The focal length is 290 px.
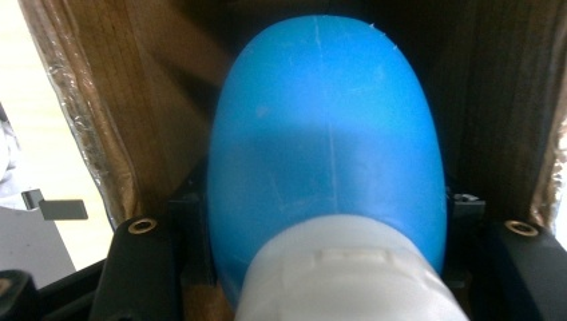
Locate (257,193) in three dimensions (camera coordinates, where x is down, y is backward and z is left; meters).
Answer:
(0.008, -0.068, 0.006)

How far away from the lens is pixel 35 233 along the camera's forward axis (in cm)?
106.9

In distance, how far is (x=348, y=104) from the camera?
67 mm

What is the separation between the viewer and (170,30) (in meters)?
0.10

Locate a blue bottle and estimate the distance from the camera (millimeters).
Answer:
(328,141), 65 millimeters

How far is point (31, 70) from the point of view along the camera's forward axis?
0.23 m

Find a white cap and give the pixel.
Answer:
[348, 277]

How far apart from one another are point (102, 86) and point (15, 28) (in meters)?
0.24

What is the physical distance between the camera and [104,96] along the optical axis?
2.57 inches

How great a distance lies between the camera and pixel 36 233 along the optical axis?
3.505ft

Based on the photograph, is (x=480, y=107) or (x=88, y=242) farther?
(x=88, y=242)

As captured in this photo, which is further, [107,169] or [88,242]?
[88,242]

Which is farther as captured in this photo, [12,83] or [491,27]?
[12,83]

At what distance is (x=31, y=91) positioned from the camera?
23.9 cm

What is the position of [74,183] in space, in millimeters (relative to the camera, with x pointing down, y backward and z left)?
(21, -268, 195)

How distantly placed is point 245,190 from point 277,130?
0.053 ft

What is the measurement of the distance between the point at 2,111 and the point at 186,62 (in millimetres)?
252

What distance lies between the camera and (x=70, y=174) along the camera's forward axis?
0.27 m

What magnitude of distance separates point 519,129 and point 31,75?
0.32m
